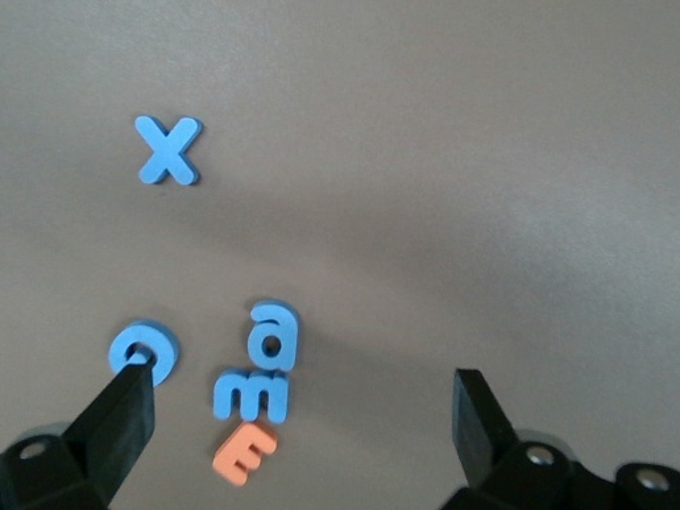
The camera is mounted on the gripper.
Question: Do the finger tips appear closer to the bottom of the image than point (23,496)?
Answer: Nope.

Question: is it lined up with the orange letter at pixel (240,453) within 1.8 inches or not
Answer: nope

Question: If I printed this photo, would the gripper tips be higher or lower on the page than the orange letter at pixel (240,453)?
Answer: The gripper tips are higher in the photo.

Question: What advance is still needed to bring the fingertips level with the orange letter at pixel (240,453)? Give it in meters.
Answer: Roughly 0.087 meters ahead of the tips.

